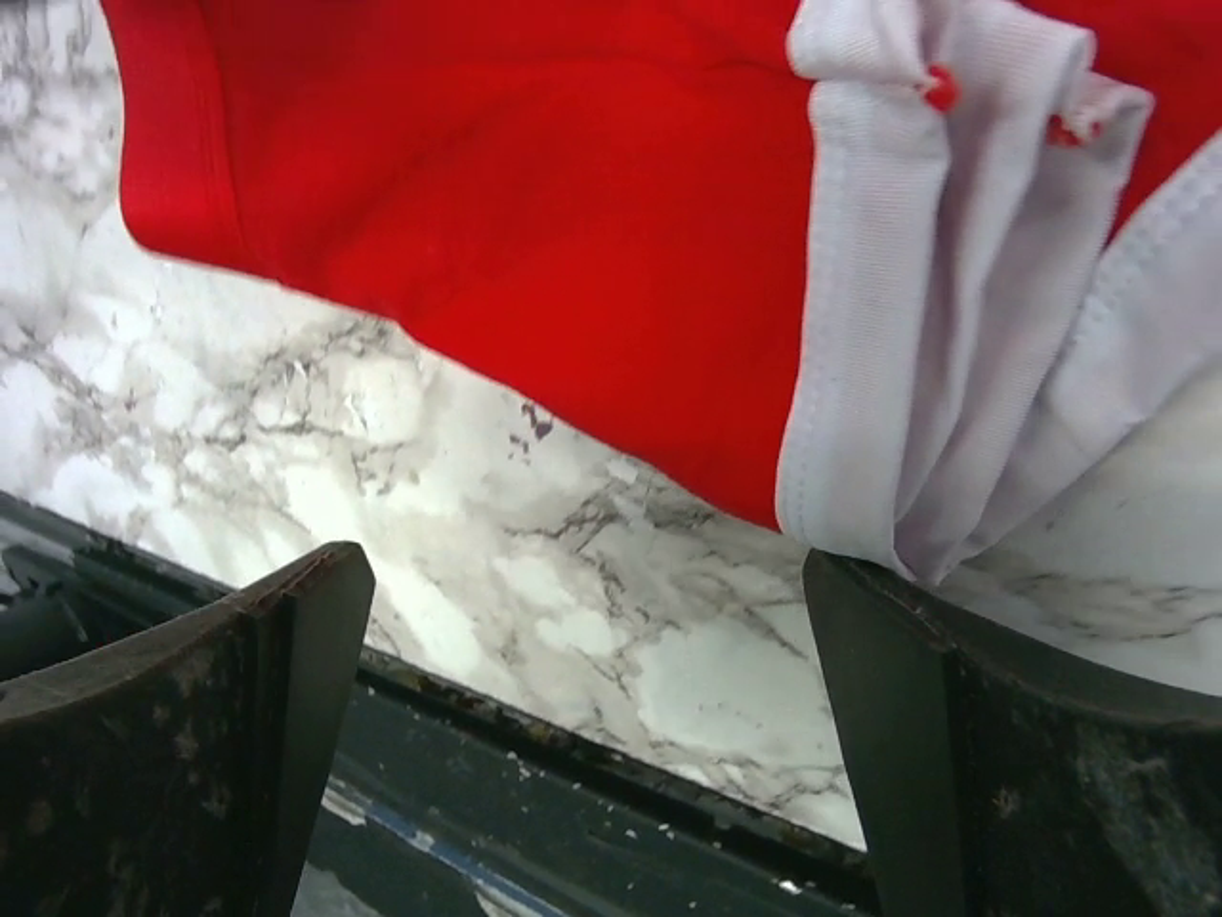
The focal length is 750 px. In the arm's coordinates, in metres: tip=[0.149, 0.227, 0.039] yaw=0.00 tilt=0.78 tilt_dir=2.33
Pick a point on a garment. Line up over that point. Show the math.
Garment: at (783, 243)
Where the gripper would land: (663, 514)
Error right in the picture ≈ 0.028 m
Error up in the picture ≈ 0.060 m
Picture right, in the arm's axes = (cos(yaw), sin(yaw)) = (cos(0.00), sin(0.00)) = (1.000, 0.000)
Picture up, in the arm's axes = (-sin(yaw), cos(yaw)) = (0.000, 1.000)
Move = error right × picture right + error up × picture up = 0.028 × (1.000, 0.000) + 0.060 × (0.000, 1.000) = (0.028, 0.060) m
Goal = tip + move = (0.149, 0.227) + (0.028, 0.060) = (0.177, 0.287) m
Length of the move = √(0.028² + 0.060²) = 0.066 m
Lined up before the move (within 0.02 m)? 0.066 ≥ 0.02, so no
